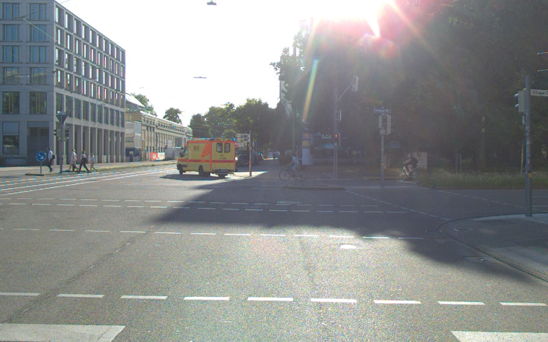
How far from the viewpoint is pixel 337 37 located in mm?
49454

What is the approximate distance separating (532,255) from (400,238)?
8.86ft

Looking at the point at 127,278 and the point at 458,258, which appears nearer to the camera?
the point at 127,278

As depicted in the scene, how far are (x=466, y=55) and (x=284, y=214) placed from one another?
3209 centimetres

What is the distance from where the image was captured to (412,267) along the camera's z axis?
8.17 meters

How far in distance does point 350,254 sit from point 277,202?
31.2ft

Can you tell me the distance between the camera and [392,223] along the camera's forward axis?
13.7 meters

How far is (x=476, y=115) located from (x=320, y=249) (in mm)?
43246

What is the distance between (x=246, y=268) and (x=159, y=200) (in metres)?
11.2

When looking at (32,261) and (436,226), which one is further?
(436,226)

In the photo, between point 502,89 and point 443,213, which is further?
point 502,89

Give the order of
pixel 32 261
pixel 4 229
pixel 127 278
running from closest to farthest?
pixel 127 278, pixel 32 261, pixel 4 229

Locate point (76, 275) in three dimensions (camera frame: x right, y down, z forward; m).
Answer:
(-2.53, 1.28, 7.36)

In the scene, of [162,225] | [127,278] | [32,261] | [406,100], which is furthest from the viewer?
[406,100]

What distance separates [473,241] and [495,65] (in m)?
34.8

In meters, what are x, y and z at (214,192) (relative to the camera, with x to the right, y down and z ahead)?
(-2.41, 0.80, 22.75)

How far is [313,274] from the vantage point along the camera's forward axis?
752cm

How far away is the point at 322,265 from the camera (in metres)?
8.21

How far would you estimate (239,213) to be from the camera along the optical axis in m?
15.5

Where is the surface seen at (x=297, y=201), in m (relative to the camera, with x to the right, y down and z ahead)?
(0.78, 0.99, 19.23)

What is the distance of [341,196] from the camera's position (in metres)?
21.0

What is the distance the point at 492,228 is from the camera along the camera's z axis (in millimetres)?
12096

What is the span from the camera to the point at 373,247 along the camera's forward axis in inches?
396
